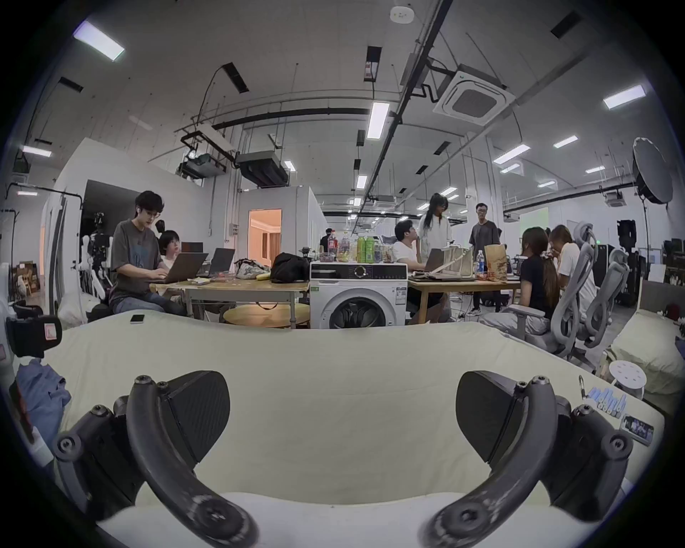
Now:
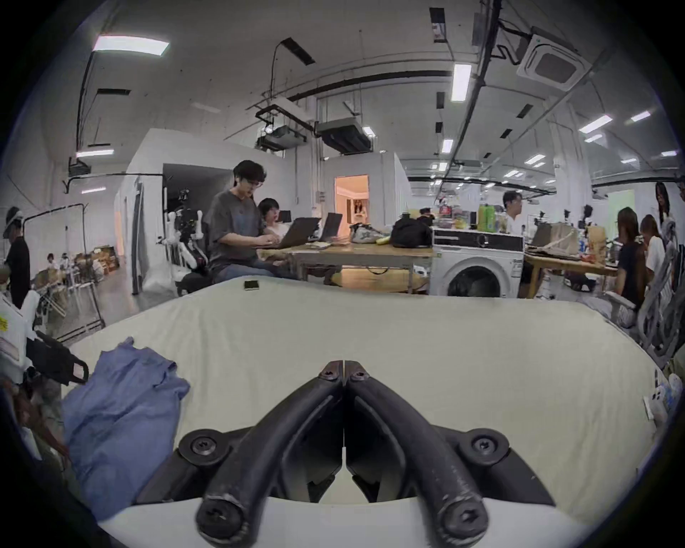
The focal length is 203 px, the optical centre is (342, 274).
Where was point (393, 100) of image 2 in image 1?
[315, 135]
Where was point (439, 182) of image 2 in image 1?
[354, 217]
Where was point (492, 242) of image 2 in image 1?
[372, 272]
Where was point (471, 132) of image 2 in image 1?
[387, 169]
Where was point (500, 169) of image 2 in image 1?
[414, 203]
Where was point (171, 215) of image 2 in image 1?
[85, 239]
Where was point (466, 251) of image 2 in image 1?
[345, 283]
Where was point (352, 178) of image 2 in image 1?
[266, 211]
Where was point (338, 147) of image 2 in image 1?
[255, 180]
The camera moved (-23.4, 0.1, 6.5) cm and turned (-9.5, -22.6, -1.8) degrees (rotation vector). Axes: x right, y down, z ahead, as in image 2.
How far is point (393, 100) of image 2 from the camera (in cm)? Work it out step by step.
Same point in image 1: (315, 135)
Lens distortion: too large to triangulate
Depth ≈ 463.9 cm
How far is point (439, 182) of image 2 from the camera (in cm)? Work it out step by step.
Same point in image 1: (354, 217)
Lens distortion: too large to triangulate
Depth ≈ 674.6 cm
